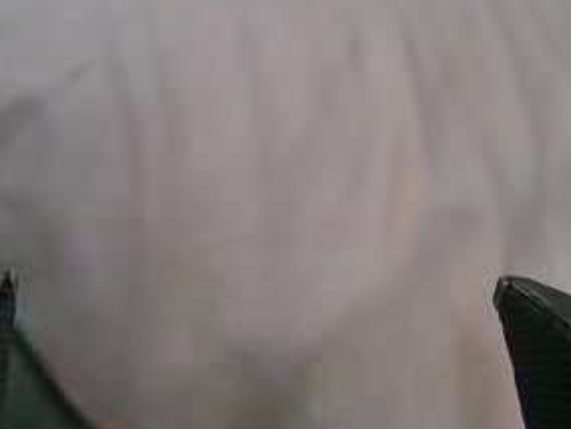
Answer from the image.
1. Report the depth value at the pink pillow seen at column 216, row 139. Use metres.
The camera is 0.206 metres from the pink pillow seen at column 216, row 139.
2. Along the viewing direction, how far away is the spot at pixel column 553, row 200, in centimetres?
About 25.9 centimetres from the camera.
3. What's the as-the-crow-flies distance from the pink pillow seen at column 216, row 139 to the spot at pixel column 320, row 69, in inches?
approx 1.5 inches
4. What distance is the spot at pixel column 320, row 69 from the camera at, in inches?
Somewhere near 8.8 inches.
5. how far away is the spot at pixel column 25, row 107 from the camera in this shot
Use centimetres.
It's roughly 19.1 centimetres from the lens.
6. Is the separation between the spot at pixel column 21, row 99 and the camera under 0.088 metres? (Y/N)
N
